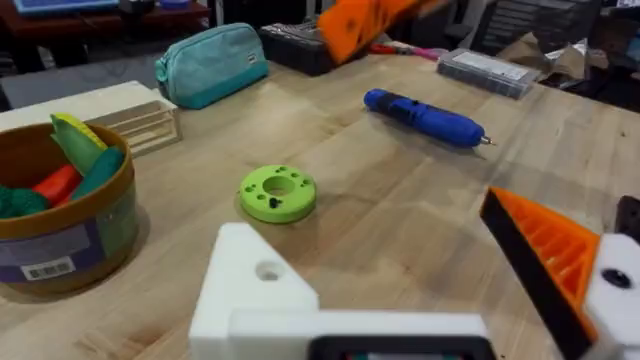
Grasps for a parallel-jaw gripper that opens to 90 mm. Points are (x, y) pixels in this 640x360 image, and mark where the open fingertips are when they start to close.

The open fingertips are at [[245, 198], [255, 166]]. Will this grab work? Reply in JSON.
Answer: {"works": false, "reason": "finger_hits_object"}

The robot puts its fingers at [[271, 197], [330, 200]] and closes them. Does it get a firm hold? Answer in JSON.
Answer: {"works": true}

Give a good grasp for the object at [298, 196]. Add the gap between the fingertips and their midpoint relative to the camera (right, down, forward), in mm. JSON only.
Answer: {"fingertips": [[238, 189], [302, 220]], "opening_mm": 90, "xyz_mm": [-55, 24, 416]}

